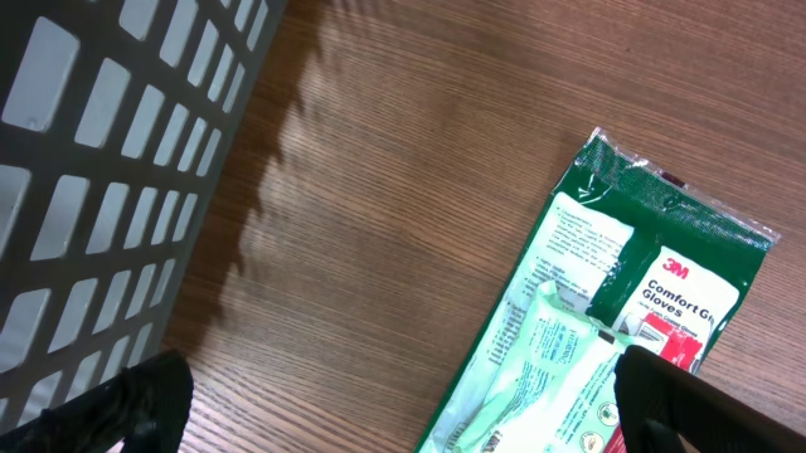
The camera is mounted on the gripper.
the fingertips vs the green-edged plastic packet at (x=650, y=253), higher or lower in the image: Lower.
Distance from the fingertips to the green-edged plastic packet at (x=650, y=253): 22 centimeters.
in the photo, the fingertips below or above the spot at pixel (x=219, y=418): Above.
